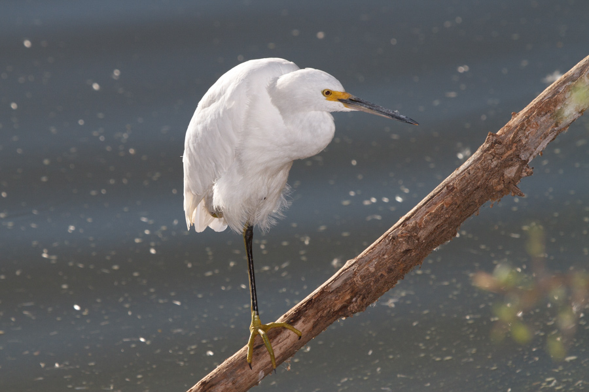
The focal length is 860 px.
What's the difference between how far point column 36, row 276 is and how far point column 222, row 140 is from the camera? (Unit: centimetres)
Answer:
It's 41.2 centimetres farther away.
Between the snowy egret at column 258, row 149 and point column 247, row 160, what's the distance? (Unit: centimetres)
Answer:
2.3 centimetres
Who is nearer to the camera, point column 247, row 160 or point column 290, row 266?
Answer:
Point column 247, row 160 is nearer.
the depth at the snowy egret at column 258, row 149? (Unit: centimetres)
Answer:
93.2 centimetres or so.
